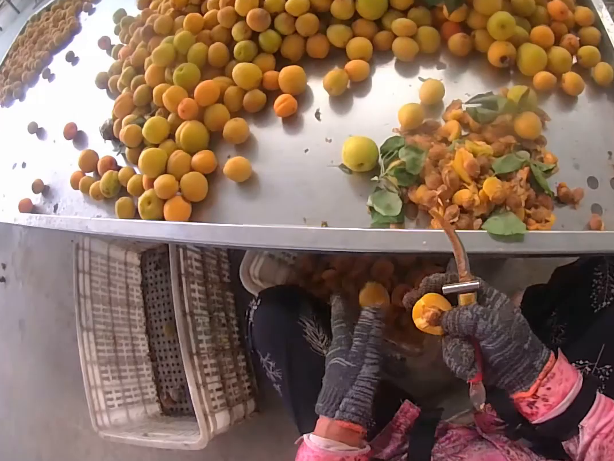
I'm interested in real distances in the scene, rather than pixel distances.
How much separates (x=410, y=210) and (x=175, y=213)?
32.0cm

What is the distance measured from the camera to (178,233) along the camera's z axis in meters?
0.457

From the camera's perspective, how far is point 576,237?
11.99 inches

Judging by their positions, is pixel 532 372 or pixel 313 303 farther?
pixel 313 303

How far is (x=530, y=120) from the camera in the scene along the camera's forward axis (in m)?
0.364

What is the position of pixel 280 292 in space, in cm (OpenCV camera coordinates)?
(-3.6, 8.1, 45.5)

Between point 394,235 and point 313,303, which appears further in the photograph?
point 313,303

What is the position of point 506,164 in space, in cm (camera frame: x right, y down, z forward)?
(23.7, -7.8, 36.7)

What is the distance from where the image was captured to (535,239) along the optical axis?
1.048ft

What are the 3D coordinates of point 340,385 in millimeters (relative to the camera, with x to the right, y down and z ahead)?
(28, 148, 314)

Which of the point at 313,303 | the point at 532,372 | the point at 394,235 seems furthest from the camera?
the point at 313,303

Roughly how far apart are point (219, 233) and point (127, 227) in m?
0.168

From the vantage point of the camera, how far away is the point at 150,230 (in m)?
0.465

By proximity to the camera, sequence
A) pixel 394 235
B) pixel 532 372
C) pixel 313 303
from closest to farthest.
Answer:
pixel 532 372, pixel 394 235, pixel 313 303

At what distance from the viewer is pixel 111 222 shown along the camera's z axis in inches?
19.01

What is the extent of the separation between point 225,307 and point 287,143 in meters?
0.452

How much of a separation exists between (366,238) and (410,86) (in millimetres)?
250

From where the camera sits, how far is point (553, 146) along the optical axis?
1.264 feet

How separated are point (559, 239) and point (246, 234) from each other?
0.356 m

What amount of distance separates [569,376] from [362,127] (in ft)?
1.317

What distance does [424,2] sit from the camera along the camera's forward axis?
44.0cm

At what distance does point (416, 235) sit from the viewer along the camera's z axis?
35.1cm
